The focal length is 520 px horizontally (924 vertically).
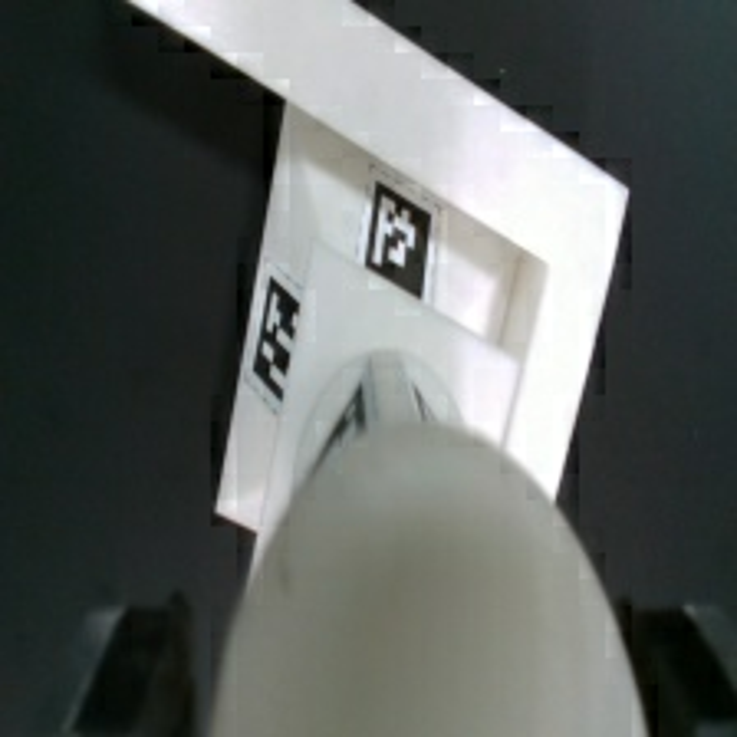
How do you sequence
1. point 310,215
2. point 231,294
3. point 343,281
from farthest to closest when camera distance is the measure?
point 231,294 > point 310,215 > point 343,281

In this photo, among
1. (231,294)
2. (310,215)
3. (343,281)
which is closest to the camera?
(343,281)

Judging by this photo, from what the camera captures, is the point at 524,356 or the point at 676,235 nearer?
the point at 524,356

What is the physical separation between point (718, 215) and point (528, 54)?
0.269 feet

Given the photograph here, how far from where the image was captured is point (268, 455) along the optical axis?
17.4 cm

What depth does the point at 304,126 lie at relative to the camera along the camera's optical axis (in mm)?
166

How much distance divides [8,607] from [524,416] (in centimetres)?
19.2

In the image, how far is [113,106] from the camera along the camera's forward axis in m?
0.172

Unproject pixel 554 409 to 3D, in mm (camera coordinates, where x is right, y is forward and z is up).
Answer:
(59, 170, -9)

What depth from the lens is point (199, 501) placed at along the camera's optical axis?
7.64 inches

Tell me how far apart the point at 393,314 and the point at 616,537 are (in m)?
0.135

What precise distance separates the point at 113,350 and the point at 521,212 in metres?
0.141

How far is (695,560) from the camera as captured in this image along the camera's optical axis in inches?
8.46

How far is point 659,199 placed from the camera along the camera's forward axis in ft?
0.628

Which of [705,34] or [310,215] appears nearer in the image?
[310,215]

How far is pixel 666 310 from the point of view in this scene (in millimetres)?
198

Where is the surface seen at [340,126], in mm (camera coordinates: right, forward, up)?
(-10, 149, 38)

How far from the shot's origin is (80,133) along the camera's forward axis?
0.566 ft

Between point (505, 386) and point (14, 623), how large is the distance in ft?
0.615

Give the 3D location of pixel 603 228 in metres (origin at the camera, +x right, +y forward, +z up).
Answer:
(0.071, 0.161, 0.023)

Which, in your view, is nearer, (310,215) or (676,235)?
(310,215)

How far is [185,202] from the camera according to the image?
0.178m

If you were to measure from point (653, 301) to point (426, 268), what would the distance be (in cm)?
9.2
